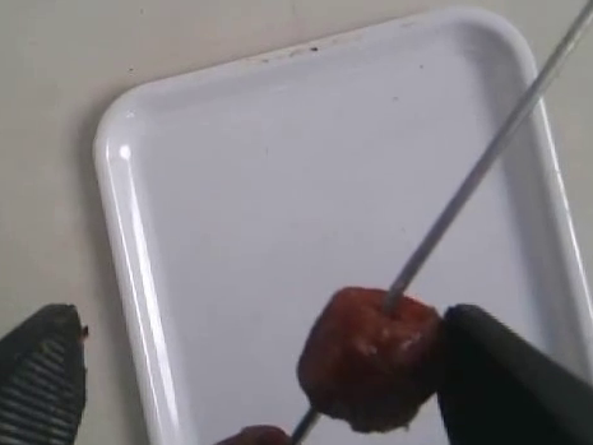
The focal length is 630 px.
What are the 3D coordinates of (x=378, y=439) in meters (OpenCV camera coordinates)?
(0.035, 0.093, 0.284)

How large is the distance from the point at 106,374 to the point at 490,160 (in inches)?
7.75

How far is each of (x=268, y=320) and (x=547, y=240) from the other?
0.400ft

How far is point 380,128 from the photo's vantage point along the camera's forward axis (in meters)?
0.27

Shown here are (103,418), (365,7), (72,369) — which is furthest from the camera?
(103,418)

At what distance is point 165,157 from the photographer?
0.933 feet

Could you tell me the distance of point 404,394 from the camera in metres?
0.11

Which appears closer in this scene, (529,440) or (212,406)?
(529,440)

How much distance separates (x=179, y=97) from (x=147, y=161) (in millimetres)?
33

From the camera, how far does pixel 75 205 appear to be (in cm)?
29.2

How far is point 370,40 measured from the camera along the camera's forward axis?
0.27 metres

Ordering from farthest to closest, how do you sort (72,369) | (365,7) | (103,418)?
1. (103,418)
2. (365,7)
3. (72,369)

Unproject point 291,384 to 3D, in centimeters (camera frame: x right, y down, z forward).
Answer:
(-0.3, 7.1, 28.5)

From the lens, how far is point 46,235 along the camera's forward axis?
0.29 meters

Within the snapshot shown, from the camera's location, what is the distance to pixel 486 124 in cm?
26.9

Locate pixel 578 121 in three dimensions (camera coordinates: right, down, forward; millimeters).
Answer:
(116, -42, 266)

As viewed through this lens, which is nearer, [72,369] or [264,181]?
[72,369]

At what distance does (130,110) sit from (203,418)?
14.4 centimetres

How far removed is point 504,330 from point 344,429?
0.624 feet

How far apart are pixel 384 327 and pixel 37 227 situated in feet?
0.76

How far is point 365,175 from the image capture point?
27.6 centimetres

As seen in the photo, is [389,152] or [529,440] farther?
[389,152]

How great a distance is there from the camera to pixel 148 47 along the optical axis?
28.4cm
